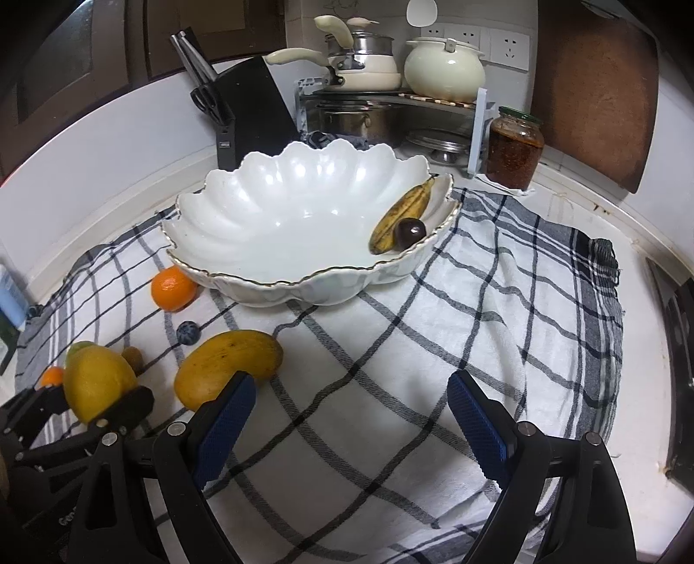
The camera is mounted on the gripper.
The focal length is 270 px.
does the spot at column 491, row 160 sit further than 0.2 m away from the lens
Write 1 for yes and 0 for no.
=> 1
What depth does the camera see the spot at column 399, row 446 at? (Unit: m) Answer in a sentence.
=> The camera sees the spot at column 399, row 446 at a depth of 0.140 m.
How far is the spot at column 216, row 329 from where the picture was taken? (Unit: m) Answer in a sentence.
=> From where the picture was taken, the spot at column 216, row 329 is about 0.204 m away.
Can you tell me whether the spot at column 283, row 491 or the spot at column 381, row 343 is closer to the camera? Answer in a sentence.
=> Of the spot at column 283, row 491 and the spot at column 381, row 343, nearest the camera position is the spot at column 283, row 491.
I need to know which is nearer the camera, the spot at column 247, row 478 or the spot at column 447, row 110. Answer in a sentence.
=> Of the two, the spot at column 247, row 478 and the spot at column 447, row 110, the one nearest the camera is the spot at column 247, row 478.
